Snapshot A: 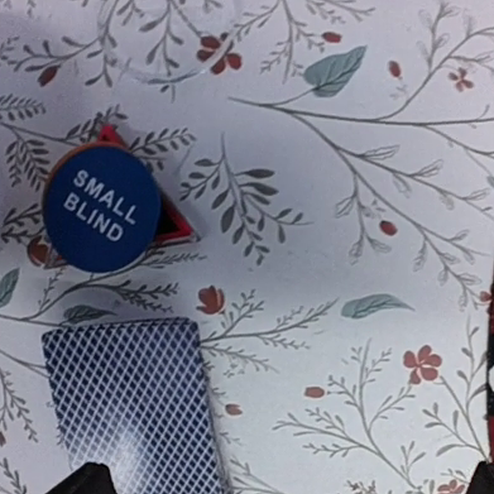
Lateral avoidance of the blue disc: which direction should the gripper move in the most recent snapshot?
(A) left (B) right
(B) right
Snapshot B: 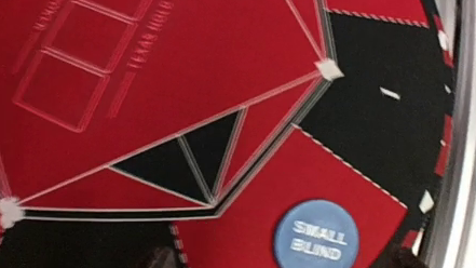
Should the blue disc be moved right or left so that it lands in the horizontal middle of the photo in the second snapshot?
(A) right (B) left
(B) left
